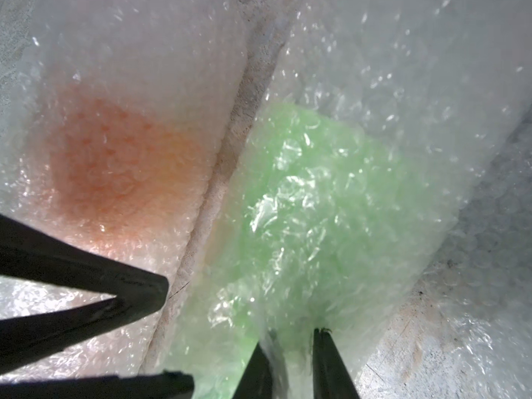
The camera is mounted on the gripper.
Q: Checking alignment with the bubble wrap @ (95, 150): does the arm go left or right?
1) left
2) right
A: 1) left
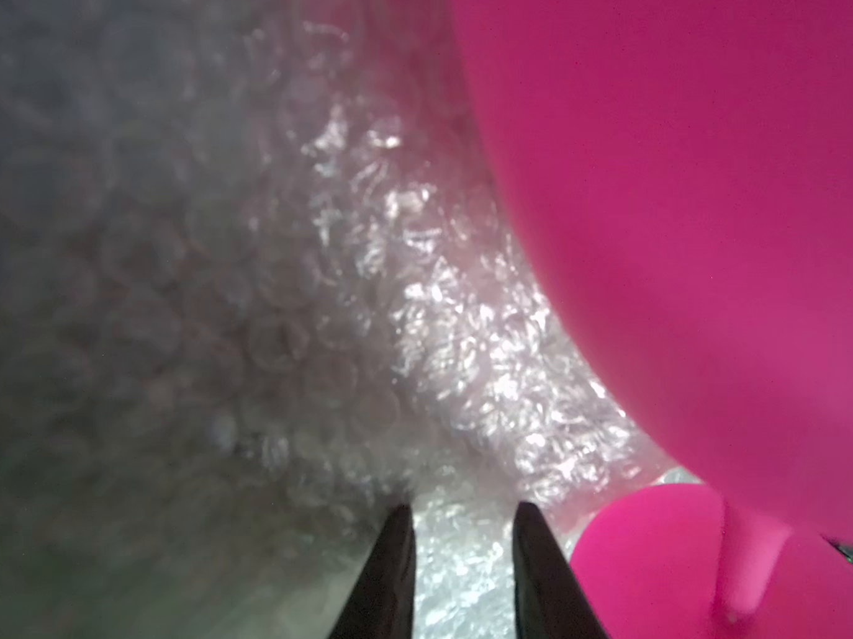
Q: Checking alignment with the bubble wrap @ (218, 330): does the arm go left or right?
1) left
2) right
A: 1) left
